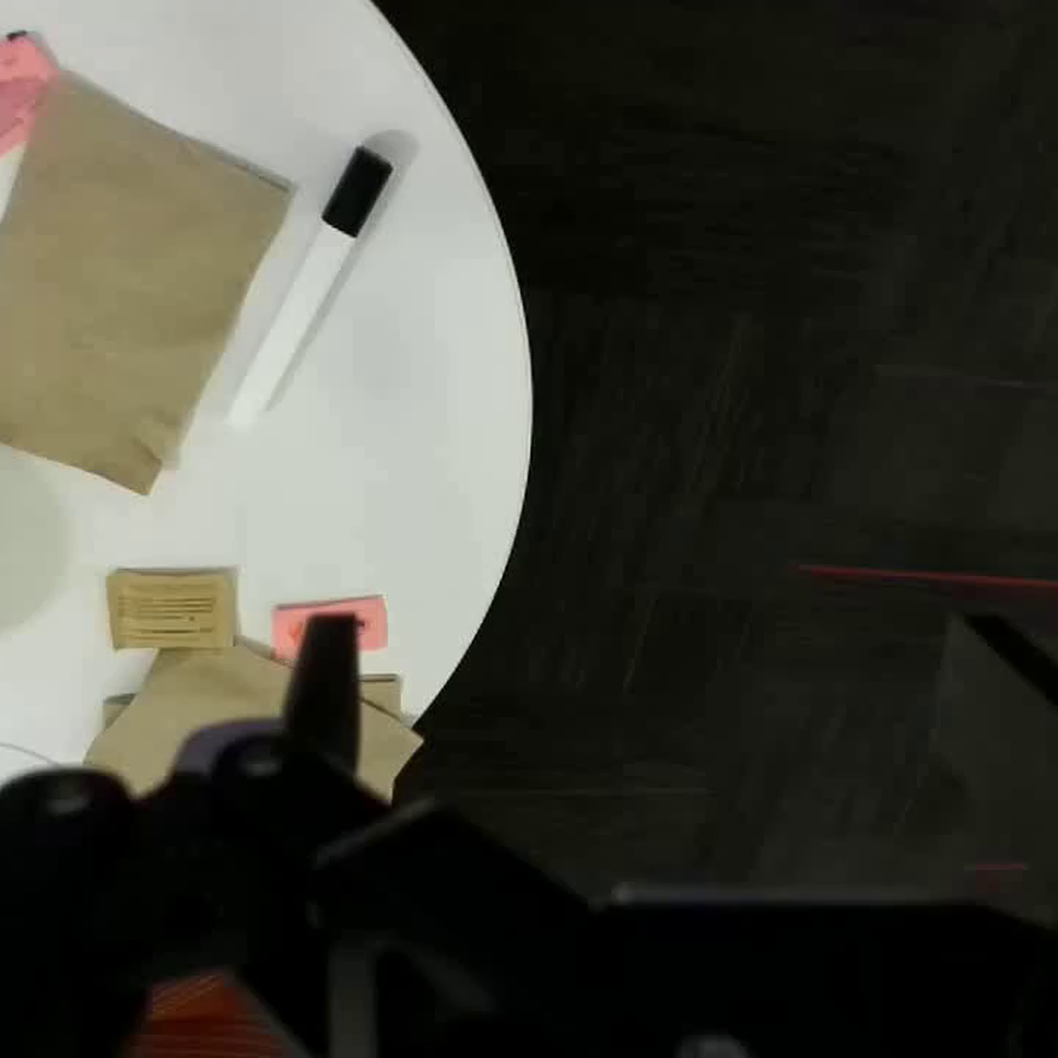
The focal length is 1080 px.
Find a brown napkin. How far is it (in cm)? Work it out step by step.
Position in the image: (105, 287)
Edges: (44, 457), (175, 131)
Size in the image = sqrt((175 - 44)**2 + (457 - 131)**2) = 351 px
Real size ~ 16.4 cm
Depth = focal length * real size / size in the image = 1080 * 16.4 / 351 = 50.5 cm
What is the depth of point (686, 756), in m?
1.689
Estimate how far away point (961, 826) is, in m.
1.909
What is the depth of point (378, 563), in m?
0.588
